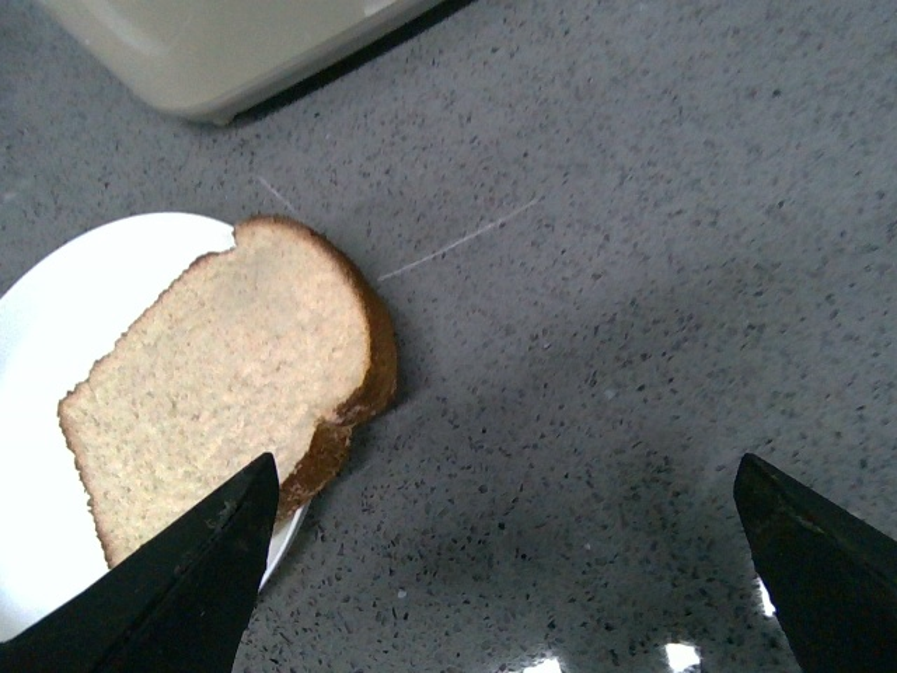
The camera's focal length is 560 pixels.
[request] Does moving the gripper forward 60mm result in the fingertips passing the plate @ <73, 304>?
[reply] no
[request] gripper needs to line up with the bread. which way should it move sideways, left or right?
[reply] left
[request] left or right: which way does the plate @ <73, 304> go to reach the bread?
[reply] right
